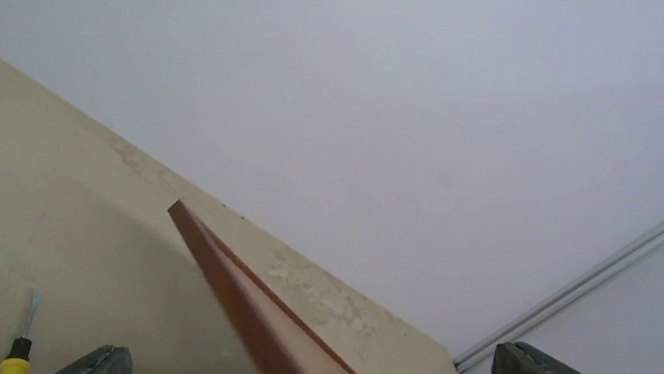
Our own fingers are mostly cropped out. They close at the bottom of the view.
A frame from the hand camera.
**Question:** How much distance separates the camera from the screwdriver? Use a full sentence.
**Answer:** From where the picture was taken, the screwdriver is about 0.303 m away.

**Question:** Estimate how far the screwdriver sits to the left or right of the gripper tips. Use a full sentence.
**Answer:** Lining my fingers up with the screwdriver takes a sideways move of 0.207 m to the left.

